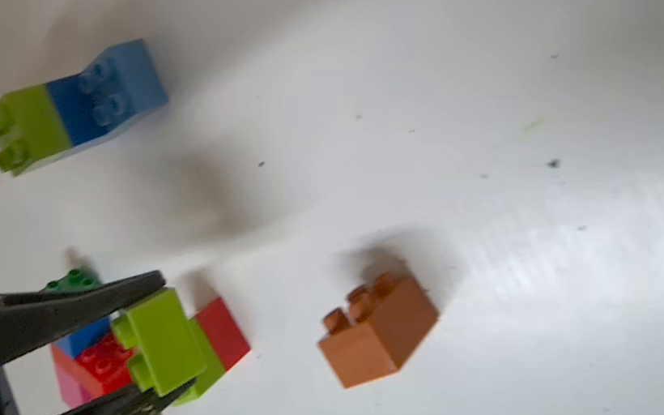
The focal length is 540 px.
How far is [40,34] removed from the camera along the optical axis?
0.936 ft

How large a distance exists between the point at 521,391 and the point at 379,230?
0.071 m

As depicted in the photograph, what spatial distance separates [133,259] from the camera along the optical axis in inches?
12.40

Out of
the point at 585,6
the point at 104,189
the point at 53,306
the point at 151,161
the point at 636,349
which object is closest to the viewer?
the point at 585,6

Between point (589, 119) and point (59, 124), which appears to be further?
point (59, 124)

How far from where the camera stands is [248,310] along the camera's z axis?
0.271 meters

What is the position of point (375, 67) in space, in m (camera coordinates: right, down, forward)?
(0.014, -0.045, 0.183)

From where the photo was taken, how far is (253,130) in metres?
0.225

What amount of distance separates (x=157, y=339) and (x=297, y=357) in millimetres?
70

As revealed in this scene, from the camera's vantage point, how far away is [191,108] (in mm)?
241

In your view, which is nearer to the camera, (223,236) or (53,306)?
(53,306)

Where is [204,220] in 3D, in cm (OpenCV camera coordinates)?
(-6.3, 0.5, 26.4)

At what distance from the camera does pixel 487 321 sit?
198 millimetres

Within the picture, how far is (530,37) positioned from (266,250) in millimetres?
140

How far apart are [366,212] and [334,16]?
68 mm

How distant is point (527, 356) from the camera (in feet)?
0.638

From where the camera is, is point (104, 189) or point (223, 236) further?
point (104, 189)

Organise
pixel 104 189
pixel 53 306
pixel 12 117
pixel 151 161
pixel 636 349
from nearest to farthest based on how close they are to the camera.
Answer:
pixel 636 349
pixel 53 306
pixel 12 117
pixel 151 161
pixel 104 189

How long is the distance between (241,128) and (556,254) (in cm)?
12.8

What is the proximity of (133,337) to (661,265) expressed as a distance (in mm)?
188

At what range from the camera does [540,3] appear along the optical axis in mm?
150

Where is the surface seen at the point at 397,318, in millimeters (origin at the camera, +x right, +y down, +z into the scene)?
(22, 35, 194)

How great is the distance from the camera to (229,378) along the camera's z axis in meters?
0.302
